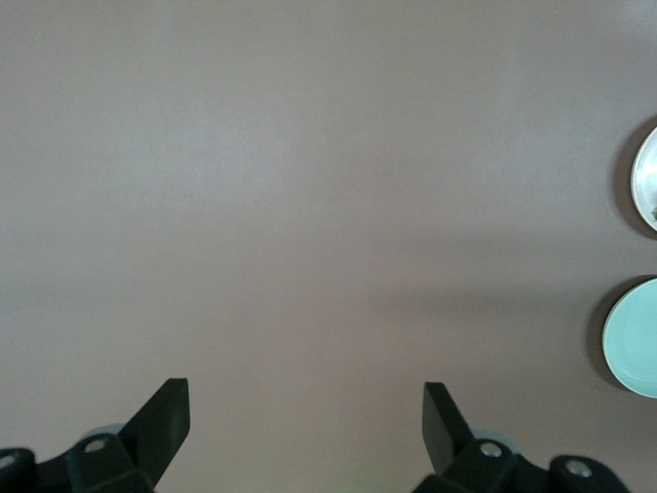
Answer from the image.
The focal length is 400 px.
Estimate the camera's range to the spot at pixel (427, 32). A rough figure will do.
23 in

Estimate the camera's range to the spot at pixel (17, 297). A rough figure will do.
25 in

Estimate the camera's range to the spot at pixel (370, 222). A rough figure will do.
24 in

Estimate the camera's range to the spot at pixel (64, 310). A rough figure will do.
26 in

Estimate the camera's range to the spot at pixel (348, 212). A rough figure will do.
24 in

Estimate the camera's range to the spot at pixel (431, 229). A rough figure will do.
24 in

